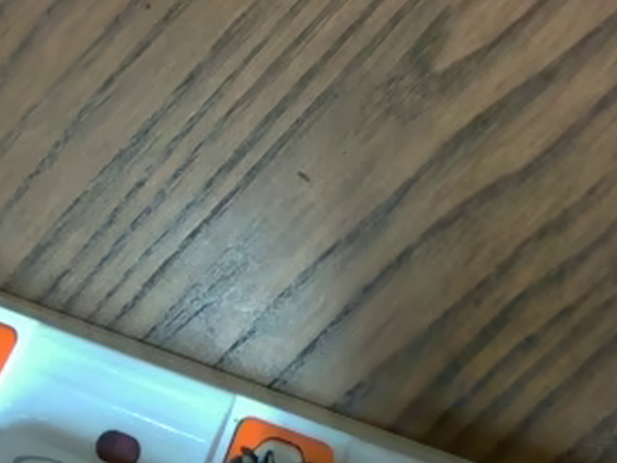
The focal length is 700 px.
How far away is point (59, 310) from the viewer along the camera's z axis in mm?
136

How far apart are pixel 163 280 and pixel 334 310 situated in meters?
0.033

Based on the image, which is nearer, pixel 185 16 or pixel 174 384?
pixel 174 384

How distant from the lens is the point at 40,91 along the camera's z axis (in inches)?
5.61

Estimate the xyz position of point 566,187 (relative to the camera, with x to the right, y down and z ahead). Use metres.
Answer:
(0.047, -0.008, 0.131)

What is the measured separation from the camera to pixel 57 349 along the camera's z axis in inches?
4.52

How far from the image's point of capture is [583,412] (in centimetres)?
12.5

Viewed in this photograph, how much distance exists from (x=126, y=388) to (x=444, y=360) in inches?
2.22

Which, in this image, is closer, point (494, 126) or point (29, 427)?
point (29, 427)

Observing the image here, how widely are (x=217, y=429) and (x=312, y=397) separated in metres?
0.024

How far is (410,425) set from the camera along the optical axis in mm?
127

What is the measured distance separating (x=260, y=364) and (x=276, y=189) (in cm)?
3.3

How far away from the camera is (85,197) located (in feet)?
0.455

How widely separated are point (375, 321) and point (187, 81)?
0.197 feet

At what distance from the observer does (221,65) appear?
5.50 inches

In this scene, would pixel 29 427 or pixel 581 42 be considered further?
pixel 581 42

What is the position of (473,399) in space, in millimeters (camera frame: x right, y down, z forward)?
(30, 30, 127)

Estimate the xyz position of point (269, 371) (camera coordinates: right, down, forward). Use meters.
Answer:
(-0.007, 0.026, 0.131)

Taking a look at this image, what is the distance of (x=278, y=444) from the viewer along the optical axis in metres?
0.110

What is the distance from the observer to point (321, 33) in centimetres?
13.9
